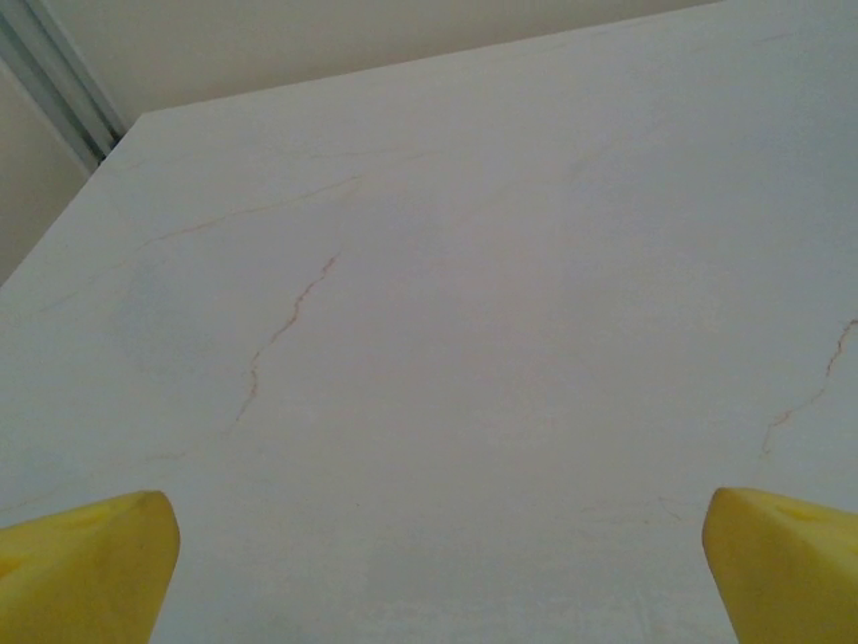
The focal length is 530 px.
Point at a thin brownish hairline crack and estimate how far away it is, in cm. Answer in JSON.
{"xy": [292, 321], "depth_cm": 23.2}
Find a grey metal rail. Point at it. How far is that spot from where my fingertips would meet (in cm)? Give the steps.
Where the fingertips would meet: at (438, 517), depth ≈ 9.4 cm
Grey metal rail: at (60, 81), depth ≈ 41.1 cm
Forward = object depth − fingertip depth = 41.1 − 9.4 = 31.7 cm
Right of the fingertips ≈ -29.2 cm
Down from the fingertips ≈ -22.4 cm
Distance = √(forward² + right² + down²) = √(31.7² + (-29.2)² + (-22.4)²) = 48.6 cm
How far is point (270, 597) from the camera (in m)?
0.154
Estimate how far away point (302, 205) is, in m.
0.294
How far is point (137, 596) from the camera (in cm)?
8.4
